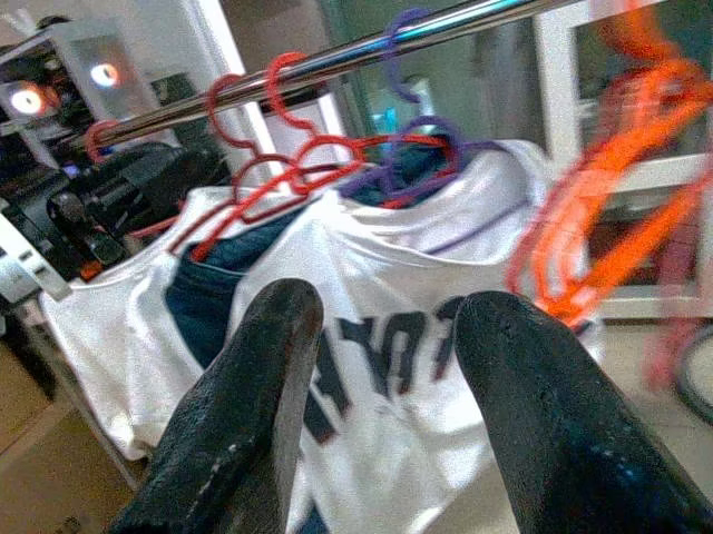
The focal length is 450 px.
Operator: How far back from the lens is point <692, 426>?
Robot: 0.847m
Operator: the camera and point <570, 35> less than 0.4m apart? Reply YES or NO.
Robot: NO
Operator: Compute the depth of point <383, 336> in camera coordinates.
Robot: 0.406m
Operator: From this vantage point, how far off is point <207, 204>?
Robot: 0.420m
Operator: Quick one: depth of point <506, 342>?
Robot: 0.079m
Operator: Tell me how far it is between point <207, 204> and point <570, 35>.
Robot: 0.814m
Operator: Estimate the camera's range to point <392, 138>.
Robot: 0.410m
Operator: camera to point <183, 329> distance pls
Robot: 0.386m
